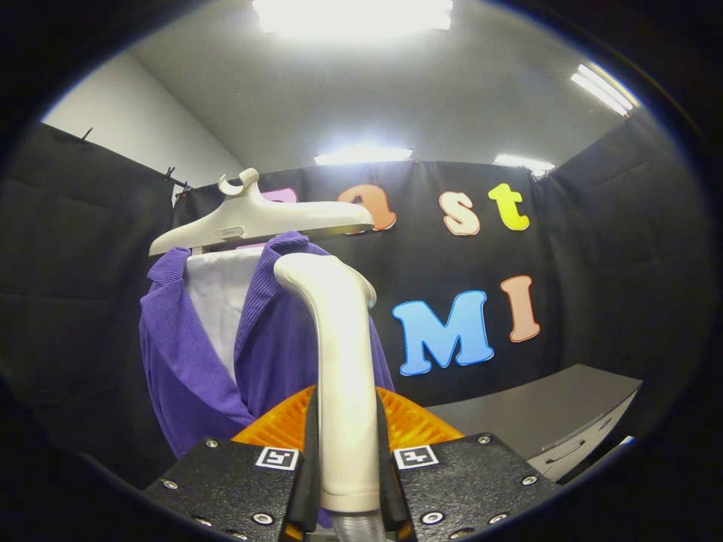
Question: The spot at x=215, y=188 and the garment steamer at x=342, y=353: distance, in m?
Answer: 1.167 meters

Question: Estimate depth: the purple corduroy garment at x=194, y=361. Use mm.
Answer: 232 millimeters

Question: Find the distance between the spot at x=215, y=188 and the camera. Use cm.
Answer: 94.4 centimeters

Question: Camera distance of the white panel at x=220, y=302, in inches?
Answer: 11.0 inches

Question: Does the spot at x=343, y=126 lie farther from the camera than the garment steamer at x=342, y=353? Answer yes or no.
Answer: yes

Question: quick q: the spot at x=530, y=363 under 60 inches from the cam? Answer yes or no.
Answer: yes

